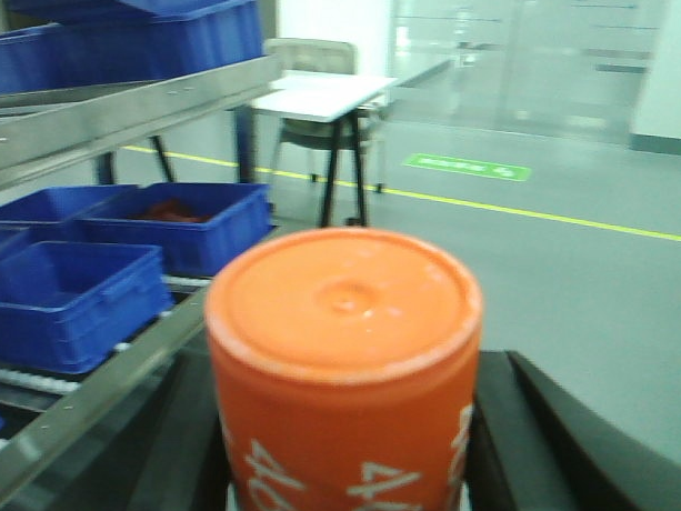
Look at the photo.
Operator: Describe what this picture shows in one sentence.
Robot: An orange cylindrical object with pale markings is held up close to the camera between dark gripper fingers in an indoor work area with blue bins on the left.
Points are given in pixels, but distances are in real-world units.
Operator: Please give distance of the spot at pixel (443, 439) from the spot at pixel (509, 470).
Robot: 0.8 in.
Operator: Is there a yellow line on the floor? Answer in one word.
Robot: Yes
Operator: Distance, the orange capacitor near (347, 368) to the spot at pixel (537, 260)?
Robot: 125.6 in.
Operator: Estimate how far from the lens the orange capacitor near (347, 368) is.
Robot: 3.0 in.
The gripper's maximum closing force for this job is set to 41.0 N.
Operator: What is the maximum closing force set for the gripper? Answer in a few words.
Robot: 41.0 N
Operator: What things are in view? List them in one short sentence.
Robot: An orange cylindrical object, blue bins, a metal rack, a white-topped table, a chair and a green floor marking are in view.
